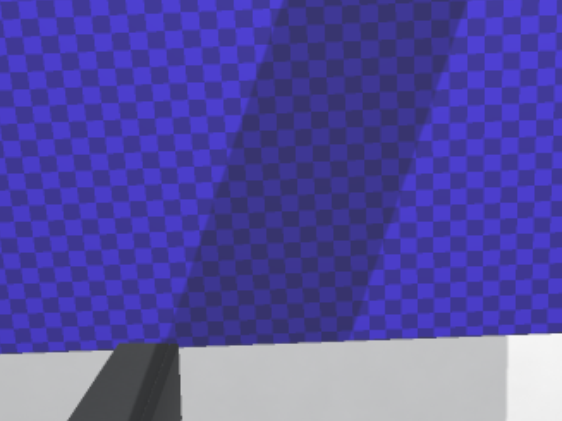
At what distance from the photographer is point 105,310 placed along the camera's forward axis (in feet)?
1.468

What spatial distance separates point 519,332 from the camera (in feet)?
1.442

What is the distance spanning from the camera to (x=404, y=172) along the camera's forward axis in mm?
412

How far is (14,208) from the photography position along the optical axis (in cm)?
43.0

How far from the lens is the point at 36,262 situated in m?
0.440

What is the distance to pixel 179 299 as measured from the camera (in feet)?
1.454

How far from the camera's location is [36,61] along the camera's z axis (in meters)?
0.403
